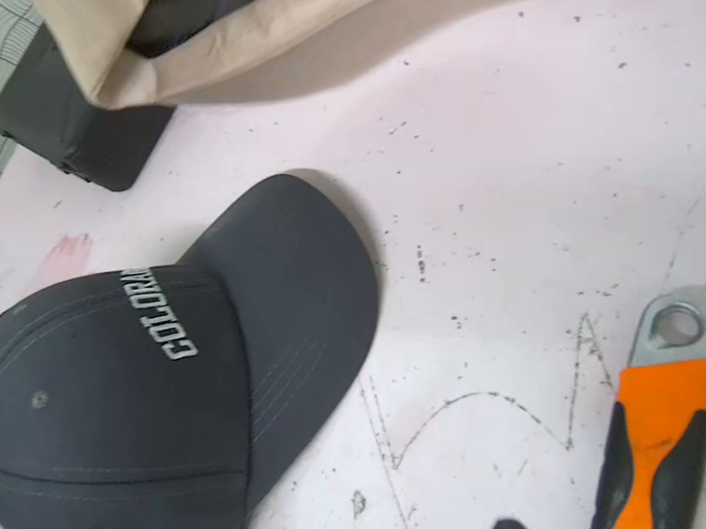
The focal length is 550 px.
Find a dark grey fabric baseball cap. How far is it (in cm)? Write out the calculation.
Position in the image: (150, 385)
Endpoints: (38, 291), (300, 451)
Size in pixels = √((300 - 38)² + (451 - 291)²) = 307 px
Physical size ≈ 14.9 cm
Distance = focal length · physical size / size in pixels = 550 · 14.9 / 307 = 26.7 cm
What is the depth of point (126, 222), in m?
0.456
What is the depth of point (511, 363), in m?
0.232
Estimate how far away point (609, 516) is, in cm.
18.1
